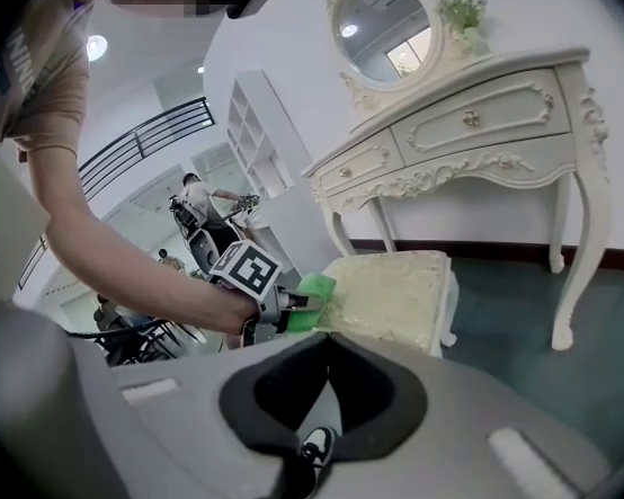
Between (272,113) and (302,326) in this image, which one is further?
(272,113)

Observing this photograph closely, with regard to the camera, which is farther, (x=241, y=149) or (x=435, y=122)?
(x=241, y=149)

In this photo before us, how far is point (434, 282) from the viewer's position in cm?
27.6

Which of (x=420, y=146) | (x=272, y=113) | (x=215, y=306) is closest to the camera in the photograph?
(x=215, y=306)

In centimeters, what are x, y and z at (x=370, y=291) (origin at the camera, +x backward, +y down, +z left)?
(-34.4, 9.0, -12.3)

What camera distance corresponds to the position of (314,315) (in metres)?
0.310

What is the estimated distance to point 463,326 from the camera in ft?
1.613

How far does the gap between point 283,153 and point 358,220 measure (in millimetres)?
847

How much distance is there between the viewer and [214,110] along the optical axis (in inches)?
101.18

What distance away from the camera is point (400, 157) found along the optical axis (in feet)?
1.319

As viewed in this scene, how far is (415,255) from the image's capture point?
360mm

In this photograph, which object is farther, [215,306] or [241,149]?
[241,149]

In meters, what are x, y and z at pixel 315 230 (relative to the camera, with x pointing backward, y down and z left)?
(-1.481, -0.169, -0.033)

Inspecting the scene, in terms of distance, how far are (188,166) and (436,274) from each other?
13.004 ft

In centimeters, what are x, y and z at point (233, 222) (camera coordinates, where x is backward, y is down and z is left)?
(-268.4, -44.2, 129.8)

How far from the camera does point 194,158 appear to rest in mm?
2788

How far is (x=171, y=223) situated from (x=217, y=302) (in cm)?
501.9

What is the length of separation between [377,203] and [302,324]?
3.062 ft

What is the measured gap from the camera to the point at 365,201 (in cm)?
58.9

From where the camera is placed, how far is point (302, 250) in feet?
4.740

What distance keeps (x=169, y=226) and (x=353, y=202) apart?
4.934 m

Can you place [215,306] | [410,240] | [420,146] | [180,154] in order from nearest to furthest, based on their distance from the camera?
[215,306] < [420,146] < [410,240] < [180,154]

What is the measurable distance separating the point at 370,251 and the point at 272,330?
1.299 metres
